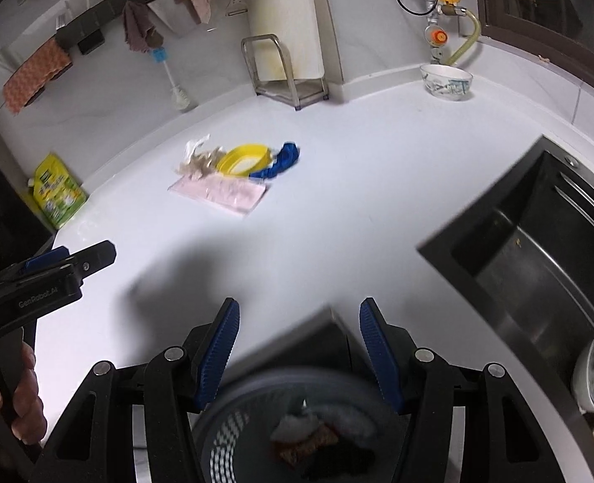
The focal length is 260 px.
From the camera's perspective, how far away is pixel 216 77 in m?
0.525

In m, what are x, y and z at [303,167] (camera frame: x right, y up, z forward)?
(0.008, 0.099, 0.336)

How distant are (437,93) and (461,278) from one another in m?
0.424

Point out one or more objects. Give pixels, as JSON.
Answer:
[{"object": "sink", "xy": [549, 261]}, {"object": "bin", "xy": [231, 441]}]

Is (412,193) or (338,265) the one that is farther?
(412,193)

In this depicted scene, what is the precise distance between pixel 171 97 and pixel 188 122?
82mm

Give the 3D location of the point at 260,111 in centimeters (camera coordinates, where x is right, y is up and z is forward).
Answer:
(-8.2, 28.7, 51.2)

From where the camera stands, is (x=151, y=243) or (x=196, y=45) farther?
(x=196, y=45)

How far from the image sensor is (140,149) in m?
0.533

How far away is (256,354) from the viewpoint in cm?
19.4

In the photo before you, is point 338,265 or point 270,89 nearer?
point 338,265

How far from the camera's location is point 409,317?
0.185 meters

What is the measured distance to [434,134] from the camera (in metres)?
0.332

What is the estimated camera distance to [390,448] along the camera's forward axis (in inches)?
4.83

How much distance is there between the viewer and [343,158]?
1.083ft

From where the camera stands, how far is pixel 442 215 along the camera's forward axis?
9.35 inches

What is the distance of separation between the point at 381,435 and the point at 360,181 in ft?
0.859

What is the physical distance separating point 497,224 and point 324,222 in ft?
0.634
